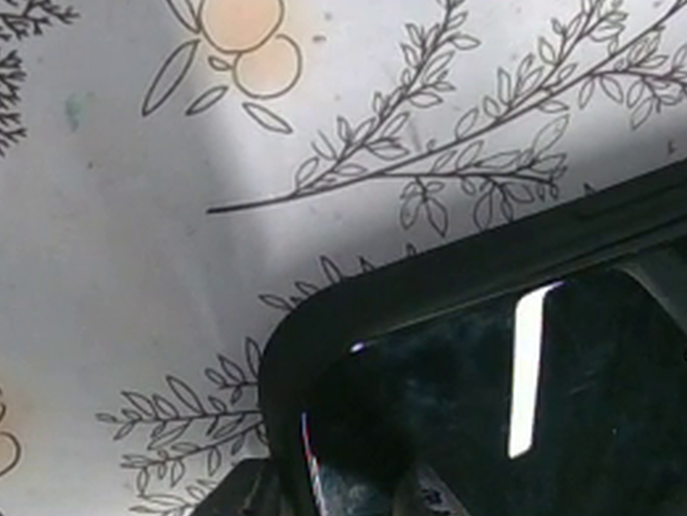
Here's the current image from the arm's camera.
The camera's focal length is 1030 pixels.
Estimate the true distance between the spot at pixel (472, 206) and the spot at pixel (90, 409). 6.1 cm
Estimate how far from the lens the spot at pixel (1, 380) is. Roughly 13.2 cm.
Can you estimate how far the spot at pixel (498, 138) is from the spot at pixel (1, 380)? 7.5 cm
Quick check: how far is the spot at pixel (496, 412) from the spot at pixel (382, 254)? They're about 2.8 cm apart.
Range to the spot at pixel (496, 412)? It's 14.9 cm away.
